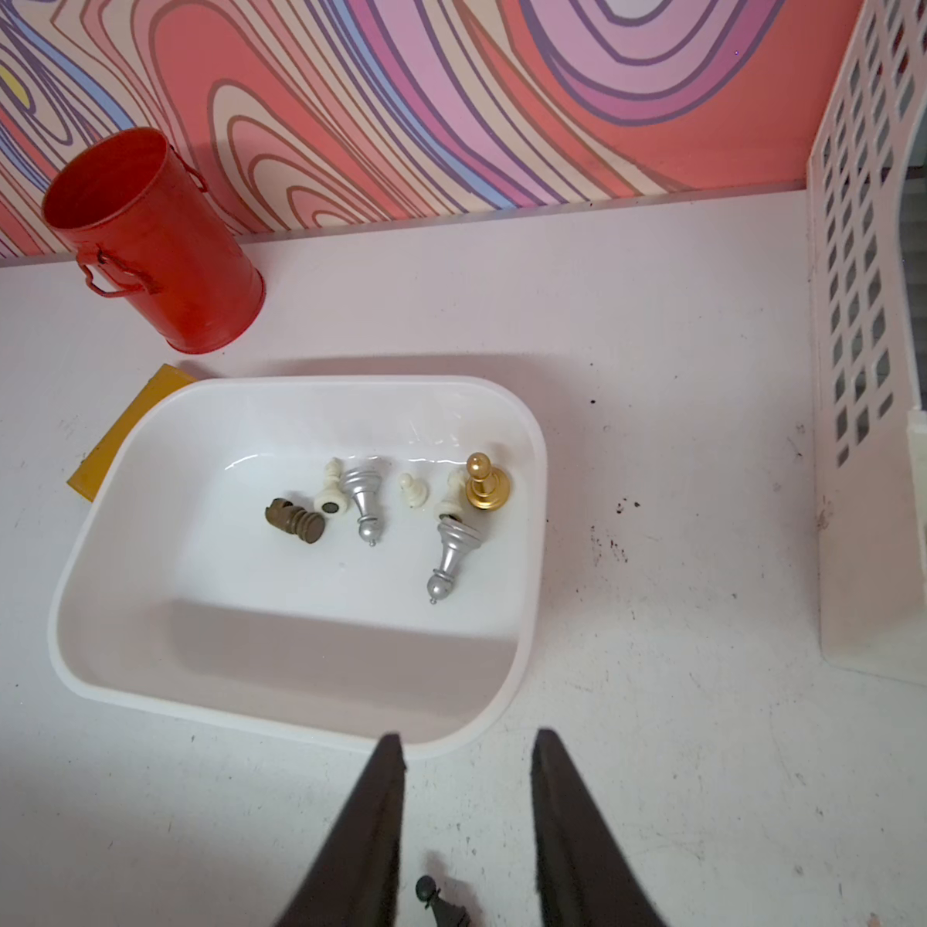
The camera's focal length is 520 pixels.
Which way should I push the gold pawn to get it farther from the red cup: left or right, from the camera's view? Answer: Right.
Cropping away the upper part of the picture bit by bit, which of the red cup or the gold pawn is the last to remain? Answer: The gold pawn.
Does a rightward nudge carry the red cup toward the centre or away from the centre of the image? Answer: Toward the centre.
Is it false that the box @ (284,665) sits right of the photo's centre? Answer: Yes.
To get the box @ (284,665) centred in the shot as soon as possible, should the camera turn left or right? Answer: Left.
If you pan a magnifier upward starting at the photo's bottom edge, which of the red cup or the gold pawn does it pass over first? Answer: The gold pawn.
